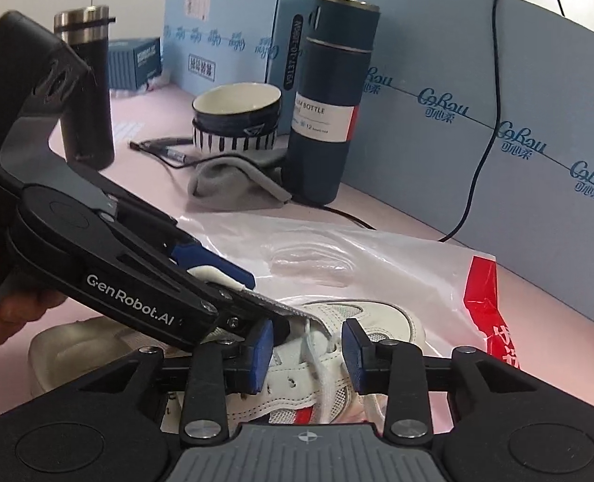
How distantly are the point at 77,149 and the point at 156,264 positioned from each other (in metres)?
0.34

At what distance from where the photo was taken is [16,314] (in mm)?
124

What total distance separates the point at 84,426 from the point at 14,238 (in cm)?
7.2

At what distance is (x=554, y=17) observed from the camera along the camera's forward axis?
0.20 meters

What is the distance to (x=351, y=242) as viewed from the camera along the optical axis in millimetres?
287

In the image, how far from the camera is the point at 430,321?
25.5 centimetres

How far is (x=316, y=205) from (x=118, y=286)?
29.8cm

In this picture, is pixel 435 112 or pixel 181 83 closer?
pixel 435 112

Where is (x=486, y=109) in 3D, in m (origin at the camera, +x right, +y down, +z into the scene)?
(0.184, -0.129, 0.291)

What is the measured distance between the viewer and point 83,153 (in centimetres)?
36.8

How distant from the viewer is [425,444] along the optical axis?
0.05m

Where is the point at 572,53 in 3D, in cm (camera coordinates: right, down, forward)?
(25.0, -17.2, 21.0)

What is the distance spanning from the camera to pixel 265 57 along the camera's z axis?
1.472ft

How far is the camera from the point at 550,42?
219 mm

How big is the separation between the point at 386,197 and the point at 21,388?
41.3 centimetres

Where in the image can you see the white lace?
(325, 379)

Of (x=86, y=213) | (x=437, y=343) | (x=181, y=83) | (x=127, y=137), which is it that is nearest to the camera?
(x=86, y=213)

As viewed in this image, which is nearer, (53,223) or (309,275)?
(53,223)
